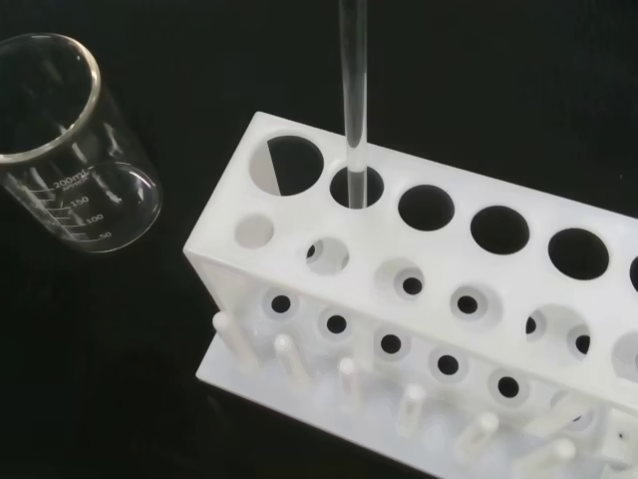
checking depth order, pixel [48, 26] or the white test tube rack at [439, 329] nearer the camera?
The white test tube rack at [439, 329].
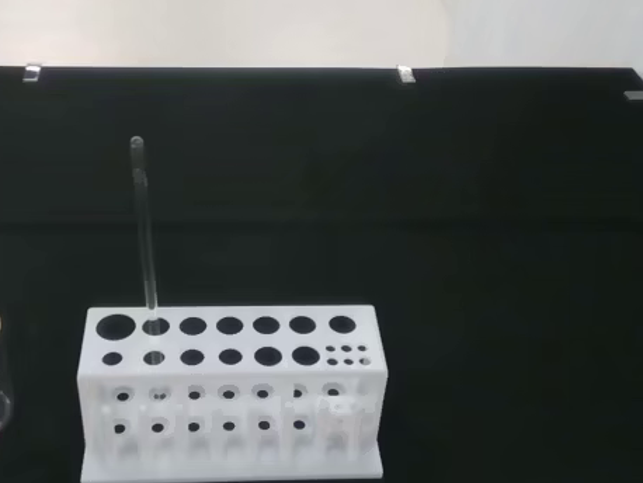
checking depth order, the white test tube rack at [230, 392] or pixel [330, 106] nearer the camera?
The white test tube rack at [230, 392].
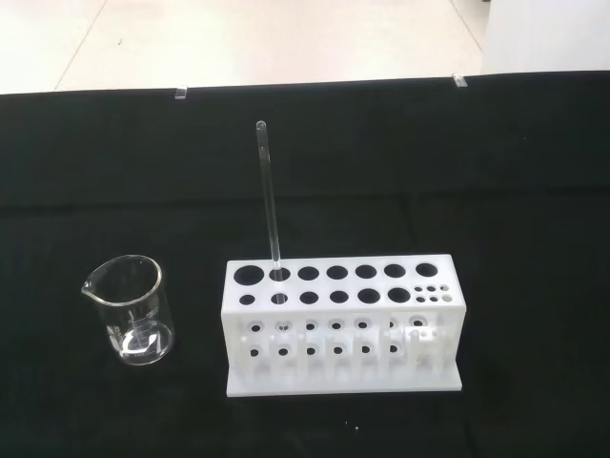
checking depth order, pixel [166, 350] or pixel [557, 267] nearer the camera?
Pixel [166, 350].
